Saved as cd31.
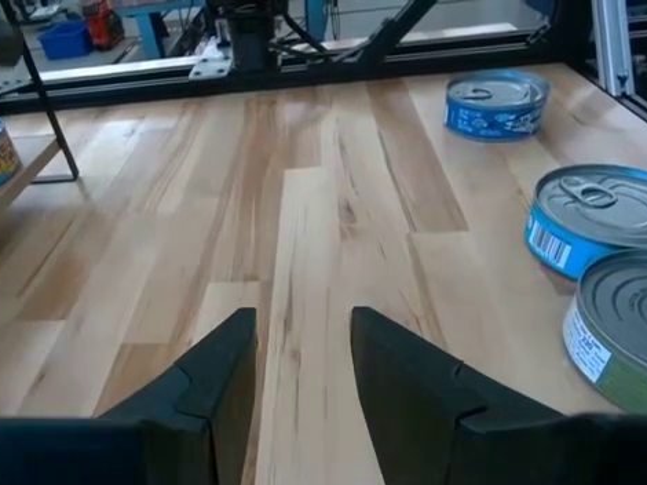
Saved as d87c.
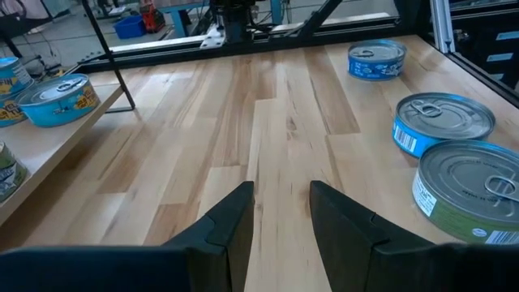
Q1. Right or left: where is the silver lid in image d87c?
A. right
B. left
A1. A. right

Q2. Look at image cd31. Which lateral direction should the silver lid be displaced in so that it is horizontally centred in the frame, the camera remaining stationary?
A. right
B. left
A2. B. left

